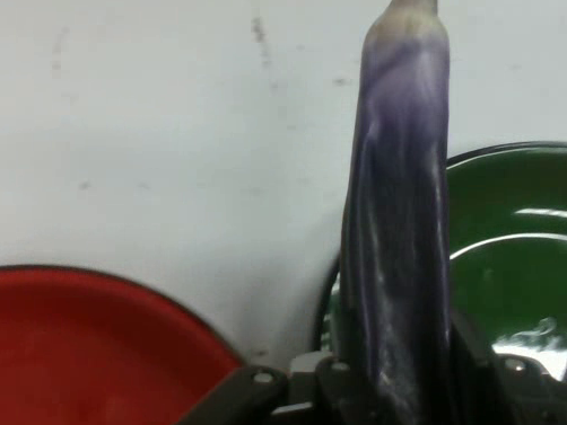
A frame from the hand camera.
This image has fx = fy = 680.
Q1. distance from camera to the spot at x=207, y=171? No need to be exact.
A1. Roughly 0.36 m.

Q2. depth from camera for the spot at x=66, y=135
No need to be exact.
A2. I'd estimate 0.37 m.

Q3. How much distance separates the camera from the spot at x=166, y=100? No need to be exact.
A3. The depth is 0.38 m.

